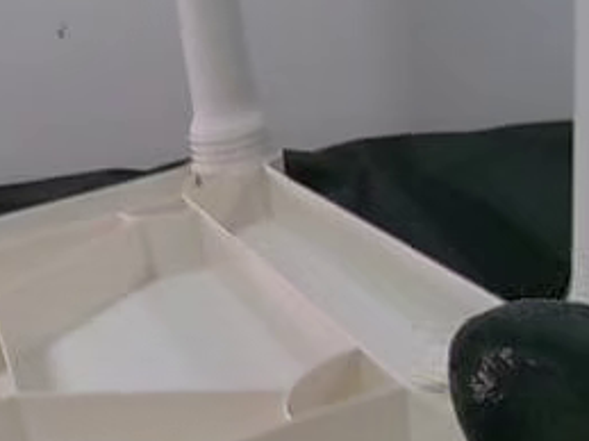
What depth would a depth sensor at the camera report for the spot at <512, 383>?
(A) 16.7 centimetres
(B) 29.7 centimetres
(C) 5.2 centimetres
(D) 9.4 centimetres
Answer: (D) 9.4 centimetres
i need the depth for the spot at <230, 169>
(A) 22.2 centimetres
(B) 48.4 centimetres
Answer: (B) 48.4 centimetres
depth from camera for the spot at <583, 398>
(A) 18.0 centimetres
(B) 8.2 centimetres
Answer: (B) 8.2 centimetres
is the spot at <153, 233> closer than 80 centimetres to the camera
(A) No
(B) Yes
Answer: (B) Yes
